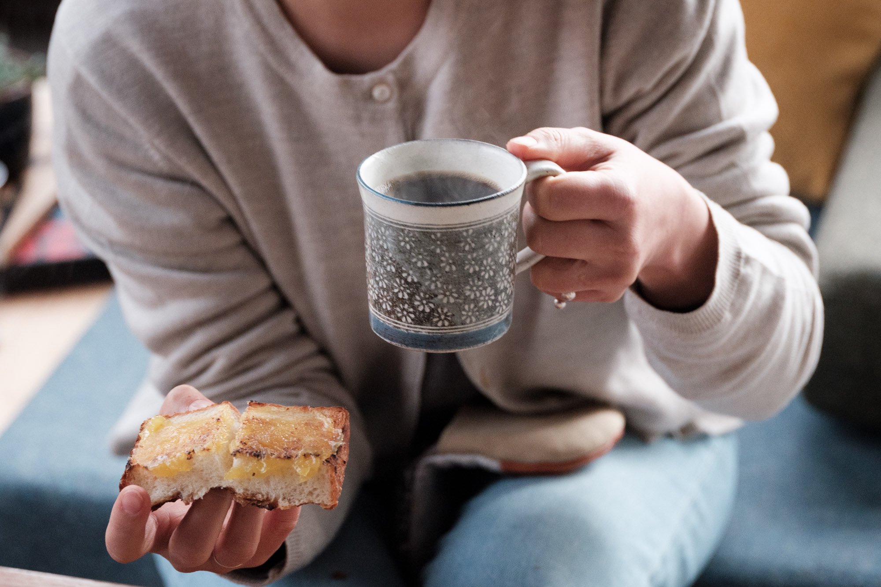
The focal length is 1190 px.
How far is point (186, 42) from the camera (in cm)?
74.1
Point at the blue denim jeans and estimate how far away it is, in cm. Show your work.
Position in the image: (557, 527)
Edges: (170, 584), (729, 496)
Apparent span = √((729 − 170)² + (584 − 496)²) = 566 px
Actual span ≈ 37.7 cm
Distance = focal length × actual span ÷ apparent span = 1190 × 37.7 ÷ 566 = 79.3 cm
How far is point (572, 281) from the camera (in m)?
0.616
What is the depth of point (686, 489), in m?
0.831
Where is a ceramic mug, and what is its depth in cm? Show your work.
Position in the image: (445, 244)
Edges: (429, 350), (459, 140)
Apparent span = √((459 − 429)² + (350 − 140)²) = 212 px
Actual span ≈ 10.1 cm
Distance = focal length × actual span ÷ apparent span = 1190 × 10.1 ÷ 212 = 56.7 cm
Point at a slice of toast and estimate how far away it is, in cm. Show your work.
Position in the image: (243, 455)
Edges: (128, 458), (347, 451)
Apparent span = √((347 − 128)² + (458 − 451)²) = 219 px
Actual span ≈ 10.5 cm
Distance = focal length × actual span ÷ apparent span = 1190 × 10.5 ÷ 219 = 57.1 cm
